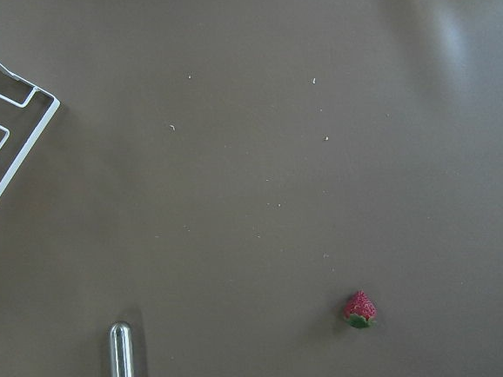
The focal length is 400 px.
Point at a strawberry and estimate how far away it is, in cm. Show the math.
Position in the image: (358, 314)
Edges: (349, 323), (370, 301)
Size in the image = sqrt((370 - 349)**2 + (323 - 301)**2) = 30 px
Actual size ~ 3.2 cm
Distance = focal length * actual size / size in the image = 400 * 3.2 / 30 = 42.7 cm
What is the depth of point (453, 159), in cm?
47.5
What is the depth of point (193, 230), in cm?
44.0
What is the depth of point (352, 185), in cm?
46.1
